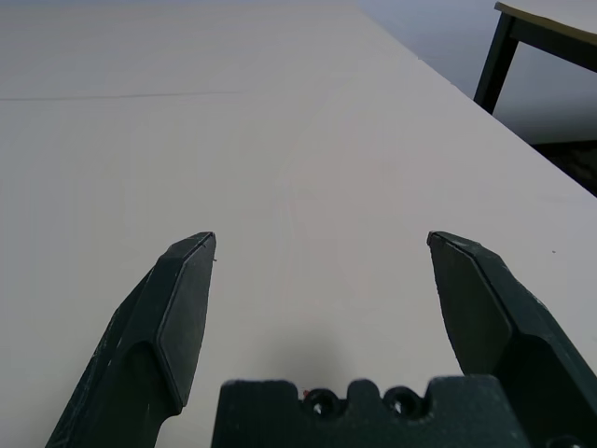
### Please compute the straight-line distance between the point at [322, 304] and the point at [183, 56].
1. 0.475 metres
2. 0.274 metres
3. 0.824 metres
1

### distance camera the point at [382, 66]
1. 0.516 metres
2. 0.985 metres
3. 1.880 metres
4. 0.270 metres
1

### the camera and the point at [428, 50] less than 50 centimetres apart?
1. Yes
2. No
2

